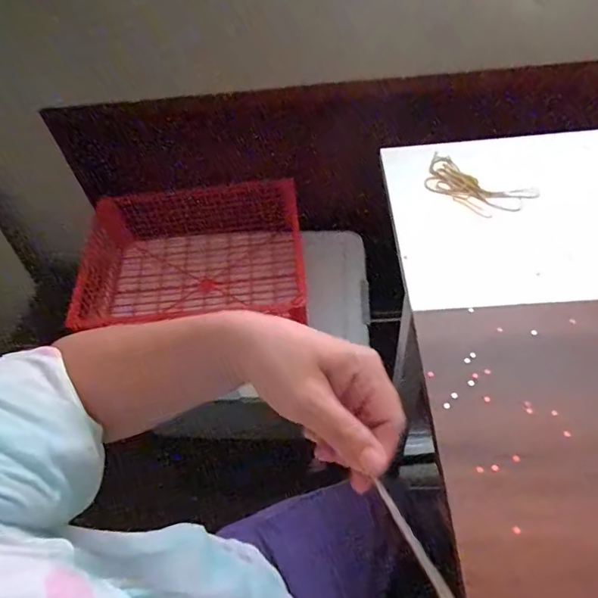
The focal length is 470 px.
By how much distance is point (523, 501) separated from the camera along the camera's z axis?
379mm

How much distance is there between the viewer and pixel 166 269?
1135 millimetres

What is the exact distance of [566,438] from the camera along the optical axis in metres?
0.406

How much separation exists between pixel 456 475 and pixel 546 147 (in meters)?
0.482

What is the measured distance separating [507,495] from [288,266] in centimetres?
84.6

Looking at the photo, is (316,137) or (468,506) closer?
(468,506)

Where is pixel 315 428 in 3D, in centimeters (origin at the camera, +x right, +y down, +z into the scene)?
(0.9, 7.2, 26.1)

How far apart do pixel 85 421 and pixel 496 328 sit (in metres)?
0.389

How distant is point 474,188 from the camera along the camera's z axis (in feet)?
2.018

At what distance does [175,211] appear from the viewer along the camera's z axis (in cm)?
104.5

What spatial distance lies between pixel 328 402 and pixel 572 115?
1.061 metres

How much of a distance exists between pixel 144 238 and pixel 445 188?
29.65 inches

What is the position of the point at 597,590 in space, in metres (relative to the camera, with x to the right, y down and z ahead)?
(0.217, 0.212, 0.341)

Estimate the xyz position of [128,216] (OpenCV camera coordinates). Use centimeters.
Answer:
(-38.4, -18.5, 105.9)

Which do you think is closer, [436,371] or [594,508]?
[594,508]

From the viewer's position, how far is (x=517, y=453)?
15.80 inches

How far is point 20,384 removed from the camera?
30.6cm

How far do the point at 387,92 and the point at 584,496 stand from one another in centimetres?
77.8

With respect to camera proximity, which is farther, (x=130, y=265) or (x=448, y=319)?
(x=130, y=265)

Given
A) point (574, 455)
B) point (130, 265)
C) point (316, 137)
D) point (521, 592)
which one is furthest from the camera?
point (130, 265)

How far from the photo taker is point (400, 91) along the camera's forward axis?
3.046 ft

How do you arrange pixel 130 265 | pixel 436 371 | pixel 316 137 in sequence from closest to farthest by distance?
pixel 436 371
pixel 316 137
pixel 130 265

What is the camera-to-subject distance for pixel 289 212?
3.566 ft
